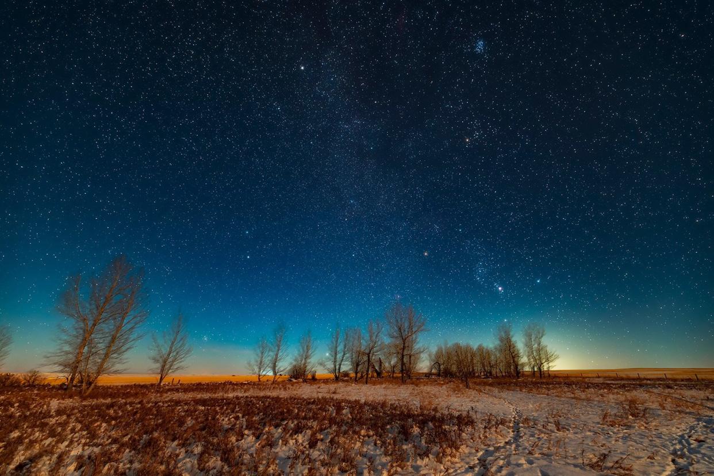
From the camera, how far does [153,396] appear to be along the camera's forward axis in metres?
23.1

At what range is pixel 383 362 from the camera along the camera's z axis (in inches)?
2653

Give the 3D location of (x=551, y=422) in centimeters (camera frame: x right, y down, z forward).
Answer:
(882, 835, 1264)

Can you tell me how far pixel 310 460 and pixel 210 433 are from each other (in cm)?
488

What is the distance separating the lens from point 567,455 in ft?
26.0

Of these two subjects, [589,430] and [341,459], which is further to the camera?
[589,430]

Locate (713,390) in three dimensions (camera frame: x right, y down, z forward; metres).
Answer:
(38.59, 16.48, 30.23)

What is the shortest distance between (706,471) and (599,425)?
230 inches

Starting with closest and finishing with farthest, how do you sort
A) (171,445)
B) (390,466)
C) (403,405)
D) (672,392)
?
(390,466), (171,445), (403,405), (672,392)

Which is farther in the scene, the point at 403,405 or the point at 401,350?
the point at 401,350

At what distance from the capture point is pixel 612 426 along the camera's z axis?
11430 mm

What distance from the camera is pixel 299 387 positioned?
3312cm

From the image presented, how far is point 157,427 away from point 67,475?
395 cm

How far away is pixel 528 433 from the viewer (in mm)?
10758

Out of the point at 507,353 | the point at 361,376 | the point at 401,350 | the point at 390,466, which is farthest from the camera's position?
the point at 507,353

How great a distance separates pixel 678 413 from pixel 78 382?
49295mm

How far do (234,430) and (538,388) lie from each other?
35.5 meters

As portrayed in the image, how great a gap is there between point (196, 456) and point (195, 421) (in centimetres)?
435

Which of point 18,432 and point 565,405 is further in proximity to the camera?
point 565,405

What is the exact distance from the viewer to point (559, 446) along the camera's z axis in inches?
345

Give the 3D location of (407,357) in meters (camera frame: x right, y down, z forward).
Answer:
(11.24, 26.79, 62.38)

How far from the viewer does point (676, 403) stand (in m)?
18.0

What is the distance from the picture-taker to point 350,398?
19953mm
